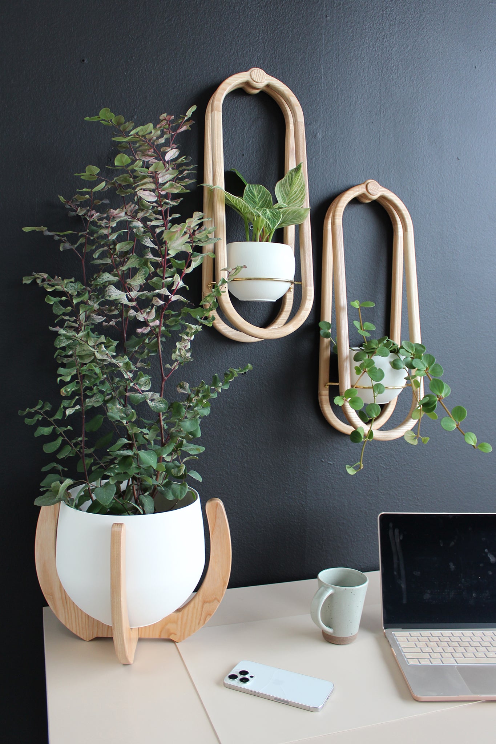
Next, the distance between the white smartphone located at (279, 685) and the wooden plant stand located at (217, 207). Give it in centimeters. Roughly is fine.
Roughly 71 cm in a straight line.
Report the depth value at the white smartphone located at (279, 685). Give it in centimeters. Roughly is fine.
97 cm, roughly.
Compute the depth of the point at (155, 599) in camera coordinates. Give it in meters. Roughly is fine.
Roughly 0.99 m from the viewpoint.
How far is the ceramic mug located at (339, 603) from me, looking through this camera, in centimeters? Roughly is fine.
Roughly 108 cm from the viewpoint.
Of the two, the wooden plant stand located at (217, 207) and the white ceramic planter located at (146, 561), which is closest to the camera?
That's the white ceramic planter.
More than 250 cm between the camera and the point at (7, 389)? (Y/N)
N
